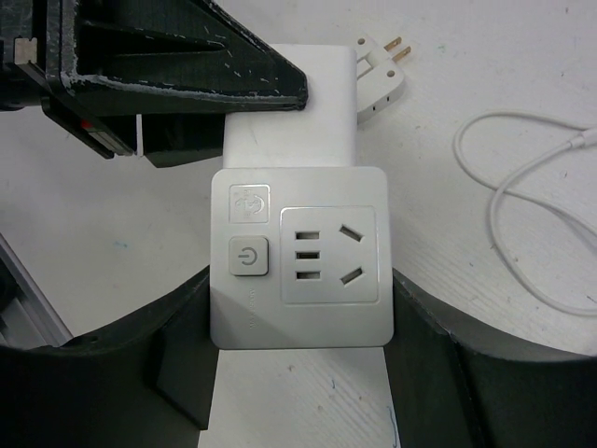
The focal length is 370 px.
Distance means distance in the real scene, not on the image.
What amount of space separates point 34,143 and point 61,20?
0.33 meters

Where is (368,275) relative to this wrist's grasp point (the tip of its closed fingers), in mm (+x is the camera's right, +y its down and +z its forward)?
(21, -3, -34)

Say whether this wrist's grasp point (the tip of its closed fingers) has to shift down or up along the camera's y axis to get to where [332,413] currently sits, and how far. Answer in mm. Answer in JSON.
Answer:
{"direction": "down", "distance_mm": 103}

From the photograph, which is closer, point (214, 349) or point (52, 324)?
point (214, 349)

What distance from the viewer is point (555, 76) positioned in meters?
0.26

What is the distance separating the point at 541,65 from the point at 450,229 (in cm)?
13.8

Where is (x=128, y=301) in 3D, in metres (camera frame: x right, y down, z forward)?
(-0.147, 0.059, 0.301)

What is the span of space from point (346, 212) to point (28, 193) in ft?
1.25

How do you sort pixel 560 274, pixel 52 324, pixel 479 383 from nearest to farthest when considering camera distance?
pixel 479 383 → pixel 560 274 → pixel 52 324

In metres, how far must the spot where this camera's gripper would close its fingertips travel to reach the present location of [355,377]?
0.13

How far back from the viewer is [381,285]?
11.6cm

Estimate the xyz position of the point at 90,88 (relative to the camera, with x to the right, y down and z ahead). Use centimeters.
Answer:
(-6.9, -4.6, 11.7)

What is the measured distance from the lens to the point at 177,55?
0.13 m

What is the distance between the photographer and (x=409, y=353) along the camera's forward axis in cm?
10.2

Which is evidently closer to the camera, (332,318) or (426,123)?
(332,318)

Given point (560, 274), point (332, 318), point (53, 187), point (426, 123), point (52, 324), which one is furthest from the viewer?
point (53, 187)

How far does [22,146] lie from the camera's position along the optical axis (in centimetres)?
38.2

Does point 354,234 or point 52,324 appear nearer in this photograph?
point 354,234

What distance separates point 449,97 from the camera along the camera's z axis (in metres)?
0.27

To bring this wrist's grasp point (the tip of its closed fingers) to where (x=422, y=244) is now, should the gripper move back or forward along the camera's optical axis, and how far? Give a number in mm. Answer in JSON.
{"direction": "forward", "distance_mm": 103}

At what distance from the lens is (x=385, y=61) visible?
277 millimetres

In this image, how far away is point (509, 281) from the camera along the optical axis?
23.2 cm

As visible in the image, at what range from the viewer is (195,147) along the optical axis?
172 mm

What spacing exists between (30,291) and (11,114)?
208 millimetres

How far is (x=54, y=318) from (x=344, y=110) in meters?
0.32

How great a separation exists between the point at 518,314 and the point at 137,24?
248 millimetres

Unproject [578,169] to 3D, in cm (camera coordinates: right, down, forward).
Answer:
(17.9, -4.0, 23.8)
